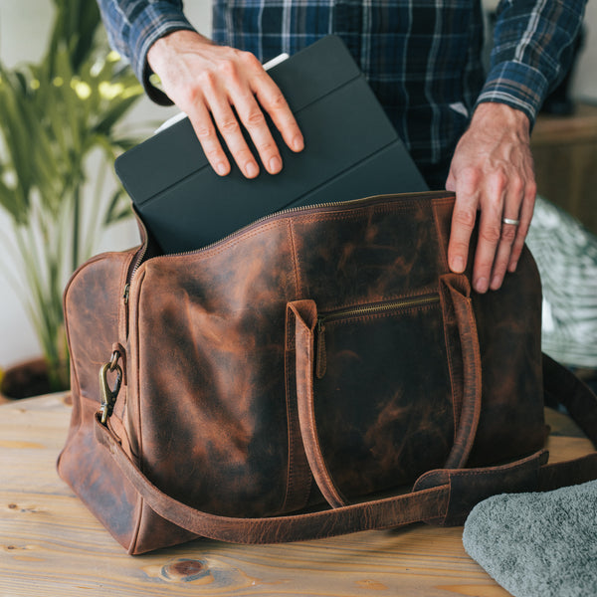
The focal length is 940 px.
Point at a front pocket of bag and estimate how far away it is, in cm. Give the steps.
Pixel: (382, 392)
Edge pixels: (374, 492), (388, 302)
Span in the image = √((388 − 374)² + (492 − 302)²) = 191 px
Real span ≈ 18.6 cm
Distance = focal length × real span ÷ span in the image = 940 × 18.6 ÷ 191 = 91.5 cm
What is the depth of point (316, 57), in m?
0.955
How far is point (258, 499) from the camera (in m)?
0.887
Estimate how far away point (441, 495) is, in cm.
89.4
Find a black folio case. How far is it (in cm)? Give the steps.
Pixel: (303, 176)
Edge pixels: (136, 209), (384, 116)
Span in the image = √((384 − 136)² + (209 − 116)²) = 265 px
Real span ≈ 26.6 cm
Distance = focal length × real span ÷ span in the image = 940 × 26.6 ÷ 265 = 94.4 cm
